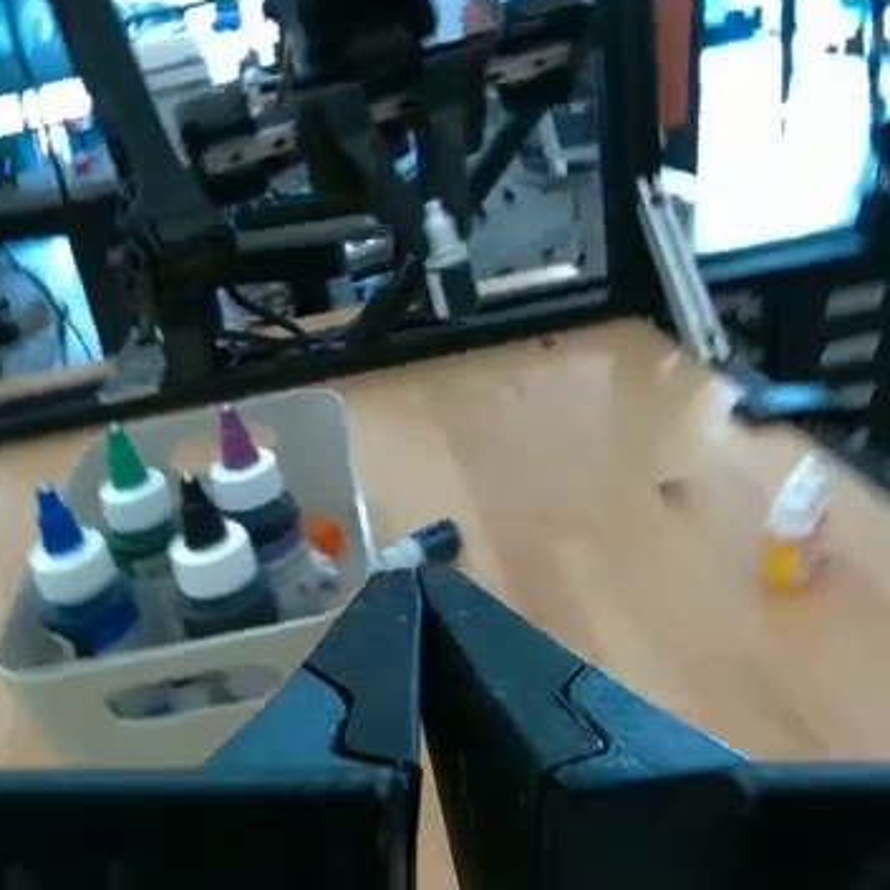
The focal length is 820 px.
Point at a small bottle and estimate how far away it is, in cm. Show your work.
Location: (452, 276)
Opposite edges: (434, 199), (457, 315)
Size in pixels = sqrt((457 - 434)^2 + (315 - 199)^2) = 118 px
Physical size ≈ 4.8 cm
Depth = focal length * physical size / size in pixels = 820 * 4.8 / 118 = 33.4 cm
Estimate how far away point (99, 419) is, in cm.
67.0
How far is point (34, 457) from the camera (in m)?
0.64
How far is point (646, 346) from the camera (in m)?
0.60
